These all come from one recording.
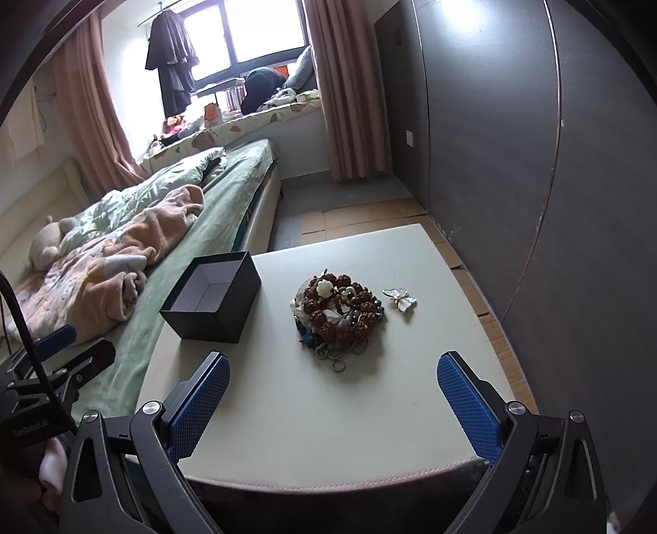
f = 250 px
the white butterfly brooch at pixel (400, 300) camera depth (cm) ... 29.3
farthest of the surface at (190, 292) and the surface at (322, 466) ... surface at (190, 292)
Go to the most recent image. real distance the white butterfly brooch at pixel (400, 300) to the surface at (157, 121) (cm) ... 277.0
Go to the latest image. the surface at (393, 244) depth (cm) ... 38.0
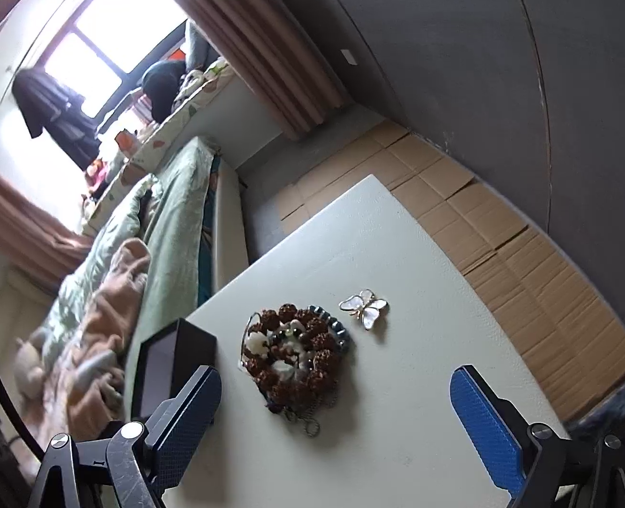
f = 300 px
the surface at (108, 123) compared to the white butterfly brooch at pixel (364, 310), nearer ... white butterfly brooch at pixel (364, 310)
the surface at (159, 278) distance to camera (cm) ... 60.3
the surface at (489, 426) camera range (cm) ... 6.6
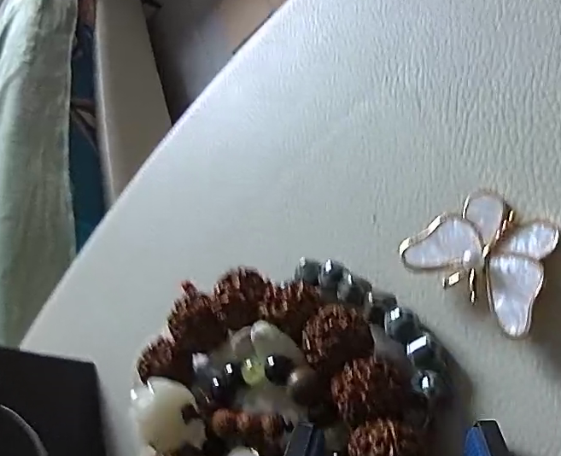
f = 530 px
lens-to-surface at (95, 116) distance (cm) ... 81.3
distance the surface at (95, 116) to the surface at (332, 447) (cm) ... 79.8
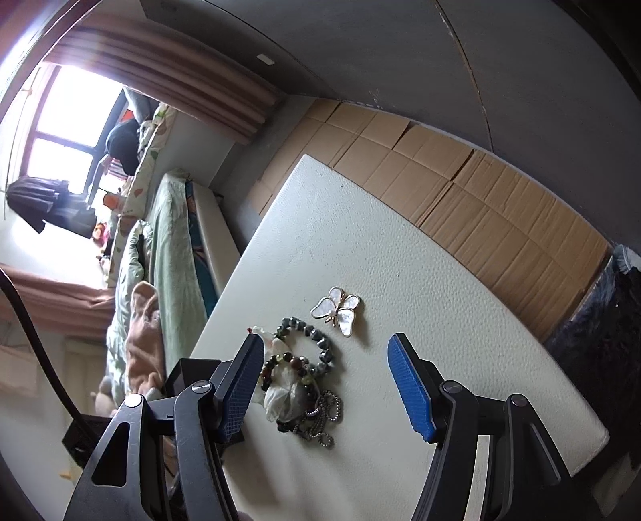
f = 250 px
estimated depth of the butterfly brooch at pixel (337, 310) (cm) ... 18.2
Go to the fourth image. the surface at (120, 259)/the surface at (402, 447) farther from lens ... surface at (120, 259)
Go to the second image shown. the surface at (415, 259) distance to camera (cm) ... 23.9
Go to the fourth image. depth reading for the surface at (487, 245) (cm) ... 47.7
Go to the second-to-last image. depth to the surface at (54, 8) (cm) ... 93.4
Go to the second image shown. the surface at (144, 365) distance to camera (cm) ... 32.9
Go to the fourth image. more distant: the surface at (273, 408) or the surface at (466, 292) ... surface at (273, 408)
